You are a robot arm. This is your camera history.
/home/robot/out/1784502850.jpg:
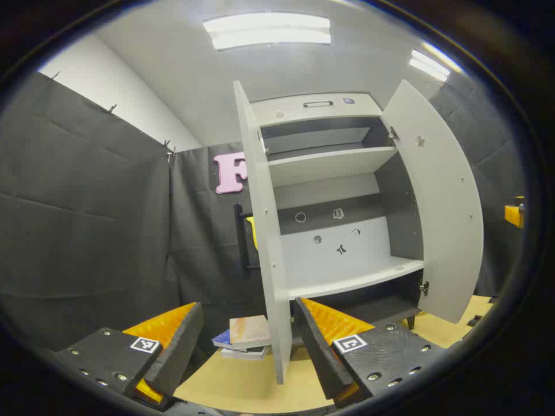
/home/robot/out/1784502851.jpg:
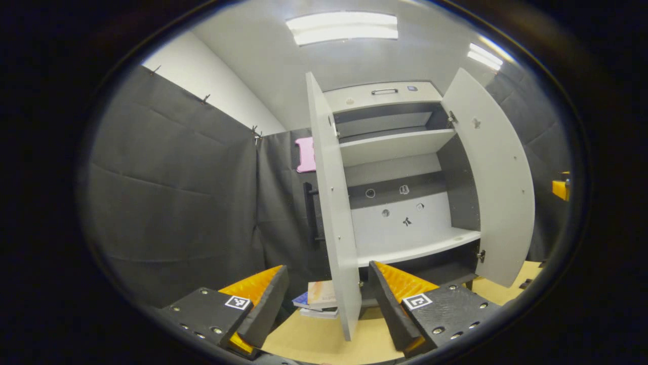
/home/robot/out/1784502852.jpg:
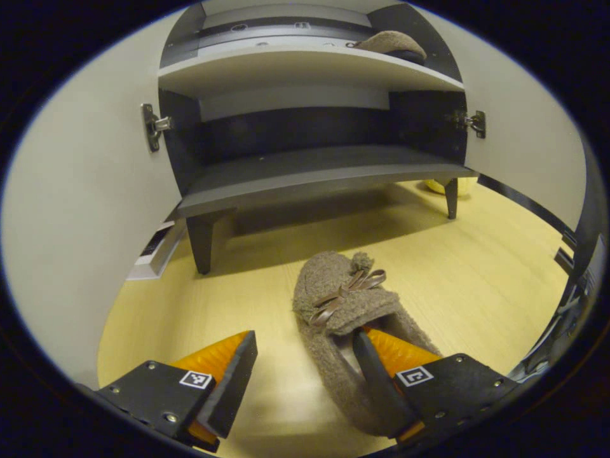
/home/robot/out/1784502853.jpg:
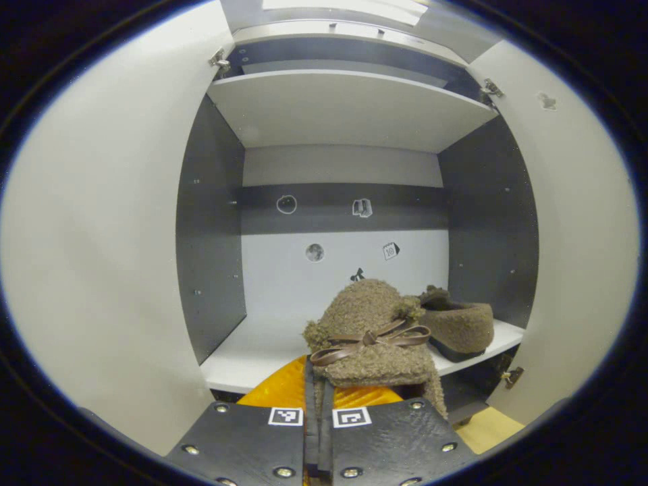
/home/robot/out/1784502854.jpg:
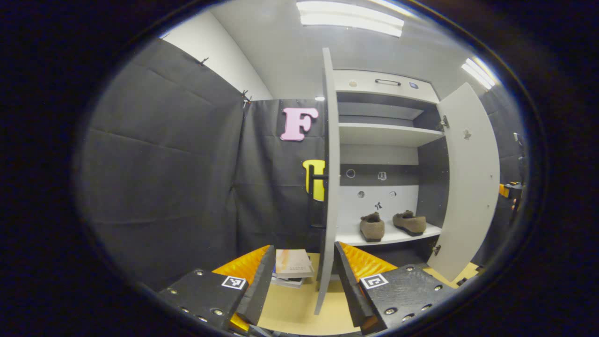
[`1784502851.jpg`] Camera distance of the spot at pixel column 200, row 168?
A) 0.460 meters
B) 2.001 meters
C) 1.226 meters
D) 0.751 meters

D) 0.751 meters

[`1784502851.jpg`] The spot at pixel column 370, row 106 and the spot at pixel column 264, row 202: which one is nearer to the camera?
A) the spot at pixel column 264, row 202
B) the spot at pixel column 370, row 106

B) the spot at pixel column 370, row 106

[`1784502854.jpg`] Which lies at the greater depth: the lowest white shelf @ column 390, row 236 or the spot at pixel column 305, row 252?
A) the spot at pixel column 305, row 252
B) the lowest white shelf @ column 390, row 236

A) the spot at pixel column 305, row 252

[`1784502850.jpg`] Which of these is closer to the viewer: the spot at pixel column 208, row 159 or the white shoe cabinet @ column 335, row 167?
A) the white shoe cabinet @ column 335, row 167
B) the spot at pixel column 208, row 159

A) the white shoe cabinet @ column 335, row 167

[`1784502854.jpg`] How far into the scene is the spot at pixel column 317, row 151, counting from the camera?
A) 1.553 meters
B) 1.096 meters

B) 1.096 meters

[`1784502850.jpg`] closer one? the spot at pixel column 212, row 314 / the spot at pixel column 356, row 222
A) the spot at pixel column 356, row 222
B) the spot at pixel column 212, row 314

A) the spot at pixel column 356, row 222

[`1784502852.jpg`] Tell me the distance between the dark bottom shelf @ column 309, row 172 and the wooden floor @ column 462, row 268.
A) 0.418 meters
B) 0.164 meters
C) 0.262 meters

C) 0.262 meters

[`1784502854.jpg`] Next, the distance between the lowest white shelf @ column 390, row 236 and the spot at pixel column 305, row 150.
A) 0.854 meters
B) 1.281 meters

A) 0.854 meters

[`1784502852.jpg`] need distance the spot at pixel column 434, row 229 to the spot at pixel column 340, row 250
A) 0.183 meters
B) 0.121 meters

A) 0.183 meters

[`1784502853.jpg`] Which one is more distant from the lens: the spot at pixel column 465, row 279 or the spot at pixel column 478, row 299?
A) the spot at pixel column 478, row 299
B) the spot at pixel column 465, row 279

B) the spot at pixel column 465, row 279

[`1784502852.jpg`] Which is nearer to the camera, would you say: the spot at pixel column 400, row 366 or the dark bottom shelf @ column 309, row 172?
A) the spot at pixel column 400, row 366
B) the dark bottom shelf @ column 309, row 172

A) the spot at pixel column 400, row 366

